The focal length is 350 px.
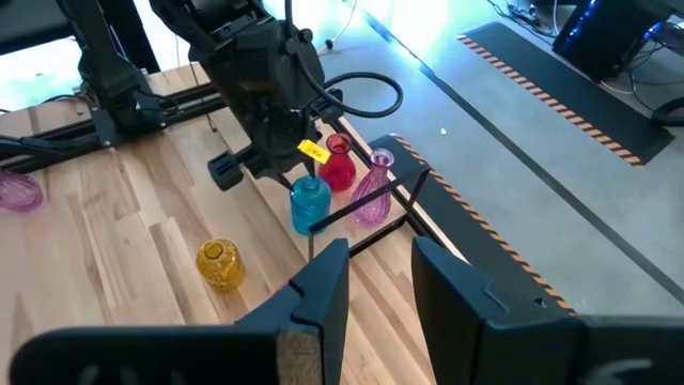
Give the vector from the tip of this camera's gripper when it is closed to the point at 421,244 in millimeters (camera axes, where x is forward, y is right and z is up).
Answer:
(-10, 10, 4)

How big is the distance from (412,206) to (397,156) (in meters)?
1.26

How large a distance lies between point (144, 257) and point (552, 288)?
1.59m

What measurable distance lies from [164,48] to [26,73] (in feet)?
4.36

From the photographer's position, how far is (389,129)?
2.00m

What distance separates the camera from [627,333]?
0.115ft

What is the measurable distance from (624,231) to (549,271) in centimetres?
52.0

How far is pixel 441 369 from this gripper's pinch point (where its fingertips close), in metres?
0.04

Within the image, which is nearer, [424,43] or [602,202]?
[602,202]

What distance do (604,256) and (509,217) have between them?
0.46 m

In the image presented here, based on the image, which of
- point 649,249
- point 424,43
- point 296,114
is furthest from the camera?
point 424,43

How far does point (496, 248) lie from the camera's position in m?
1.61

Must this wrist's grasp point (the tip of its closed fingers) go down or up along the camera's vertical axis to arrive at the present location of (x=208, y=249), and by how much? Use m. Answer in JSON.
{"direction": "down", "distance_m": 0.064}

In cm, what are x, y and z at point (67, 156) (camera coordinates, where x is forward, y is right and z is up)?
(66.1, -54.3, 6.8)

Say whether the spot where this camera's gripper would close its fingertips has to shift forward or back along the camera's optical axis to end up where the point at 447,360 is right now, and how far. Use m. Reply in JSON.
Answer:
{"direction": "back", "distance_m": 0.031}

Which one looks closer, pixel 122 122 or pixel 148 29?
pixel 122 122

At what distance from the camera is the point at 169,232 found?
0.60 meters

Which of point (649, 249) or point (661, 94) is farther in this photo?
point (661, 94)

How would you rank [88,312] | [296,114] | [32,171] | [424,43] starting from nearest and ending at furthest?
[296,114] < [88,312] < [32,171] < [424,43]

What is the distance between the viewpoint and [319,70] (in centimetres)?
34.5

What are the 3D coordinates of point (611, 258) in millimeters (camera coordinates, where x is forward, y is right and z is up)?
(1634, 1246, -315)

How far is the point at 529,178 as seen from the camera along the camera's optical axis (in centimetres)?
187.2

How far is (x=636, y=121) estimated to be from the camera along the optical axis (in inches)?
87.12

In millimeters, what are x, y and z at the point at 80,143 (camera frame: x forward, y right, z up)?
(666, -522, 93)

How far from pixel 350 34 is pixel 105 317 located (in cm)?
242.1

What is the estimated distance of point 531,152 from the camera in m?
1.98

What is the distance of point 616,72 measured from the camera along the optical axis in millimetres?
2369
